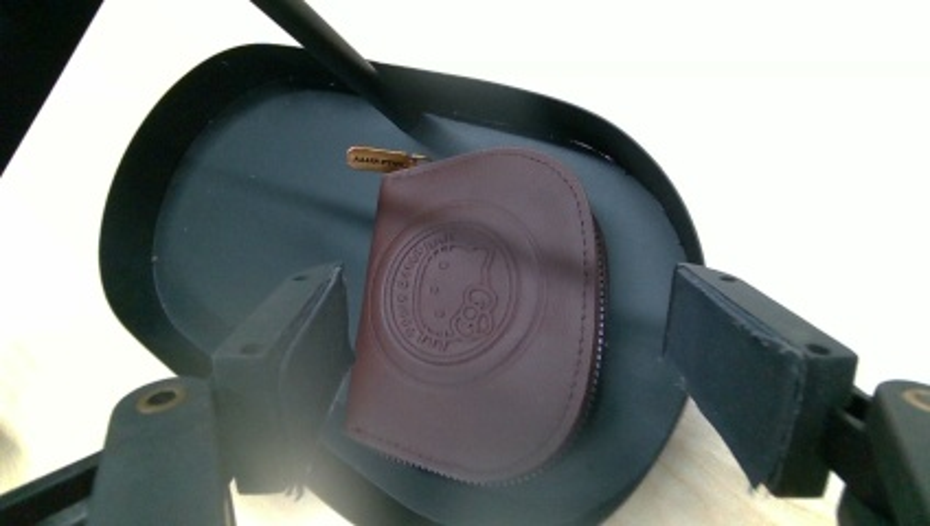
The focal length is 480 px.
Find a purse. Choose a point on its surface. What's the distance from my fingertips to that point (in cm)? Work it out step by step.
Where the fingertips would meet: pixel (502, 290), depth ≈ 11.2 cm
Purse: pixel (483, 318), depth ≈ 14.9 cm
Ahead = object depth - fingertip depth = 14.9 - 11.2 = 3.7 cm
Right of the fingertips ≈ -0.3 cm
Down from the fingertips ≈ 1.1 cm
Straight-line distance = √(ahead² + right² + down²) = √(3.7² + (-0.3)² + 1.1²) = 3.9 cm
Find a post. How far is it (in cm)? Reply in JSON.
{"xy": [319, 44], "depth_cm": 16.5}
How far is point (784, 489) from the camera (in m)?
0.07
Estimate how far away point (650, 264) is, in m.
0.16
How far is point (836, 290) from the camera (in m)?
0.14
